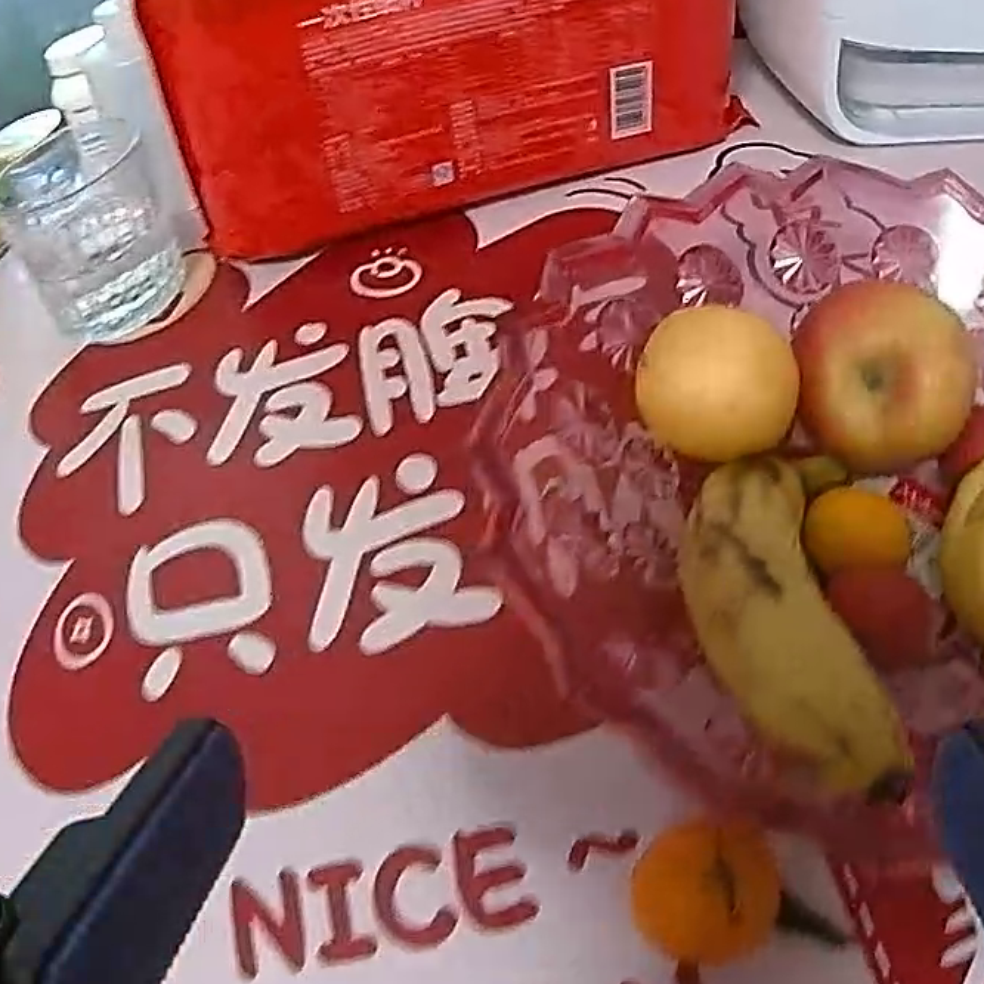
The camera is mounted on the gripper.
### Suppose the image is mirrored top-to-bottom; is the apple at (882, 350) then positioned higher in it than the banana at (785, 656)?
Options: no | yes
no

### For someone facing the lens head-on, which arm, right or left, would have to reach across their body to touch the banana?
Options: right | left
right

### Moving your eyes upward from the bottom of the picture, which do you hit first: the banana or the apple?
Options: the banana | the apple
the banana

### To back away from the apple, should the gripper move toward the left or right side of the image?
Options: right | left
left

